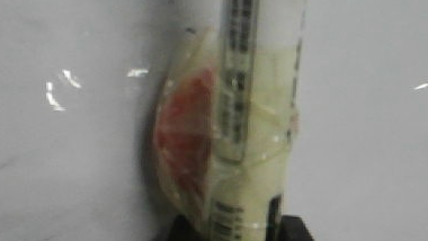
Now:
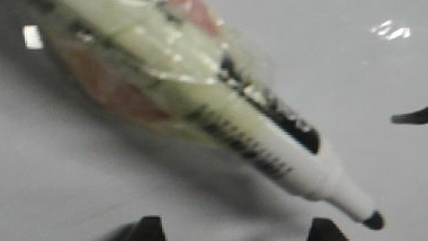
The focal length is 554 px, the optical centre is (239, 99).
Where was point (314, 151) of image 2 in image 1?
moved
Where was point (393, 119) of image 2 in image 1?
out of view
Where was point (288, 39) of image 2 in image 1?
[350, 136]
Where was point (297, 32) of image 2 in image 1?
[359, 128]
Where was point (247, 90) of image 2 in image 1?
moved
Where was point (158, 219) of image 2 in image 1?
on the gripper
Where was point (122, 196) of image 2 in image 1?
out of view
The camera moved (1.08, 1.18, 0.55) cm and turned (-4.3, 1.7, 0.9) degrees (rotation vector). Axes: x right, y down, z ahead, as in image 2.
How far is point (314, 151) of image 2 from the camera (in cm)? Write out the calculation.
Match in image 1: it moved, so can't triangulate
Depth ~ 11.1 cm
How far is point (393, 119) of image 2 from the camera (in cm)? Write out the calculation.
Match in image 1: out of view, so can't triangulate
Depth ~ 13.9 cm
